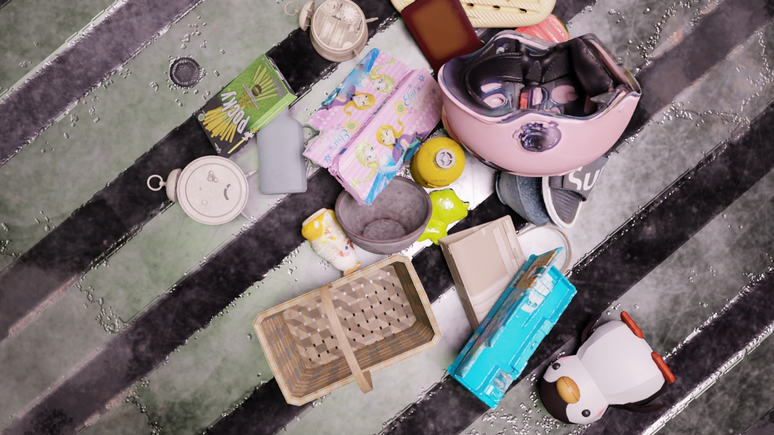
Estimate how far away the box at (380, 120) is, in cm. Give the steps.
Endpoints: (424, 69), (330, 174)
Real span ≈ 21.1 cm
Span in the image = √((424 - 330)² + (174 - 69)²) = 141 px
Focal length ≈ 550 px
Depth = focal length · real span / span in the image = 550 · 21.1 / 141 = 82.3 cm
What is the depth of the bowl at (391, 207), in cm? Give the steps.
Endpoints: (334, 211), (432, 211)
Real span ≈ 14.9 cm
Span in the image = 432 - 334 = 98 px
Depth = focal length · real span / span in the image = 550 · 14.9 / 98 = 83.6 cm
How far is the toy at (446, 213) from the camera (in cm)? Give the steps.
Endpoints: (450, 188), (437, 244)
Real span ≈ 9.2 cm
Span in the image = √((450 - 437)² + (244 - 188)²) = 57 px
Depth = focal length · real span / span in the image = 550 · 9.2 / 57 = 88.8 cm
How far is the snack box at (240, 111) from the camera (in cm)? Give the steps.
Endpoints: (207, 137), (281, 74)
Real span ≈ 14.8 cm
Span in the image = √((281 - 207)² + (137 - 74)²) = 97 px
Depth = focal length · real span / span in the image = 550 · 14.8 / 97 = 83.9 cm
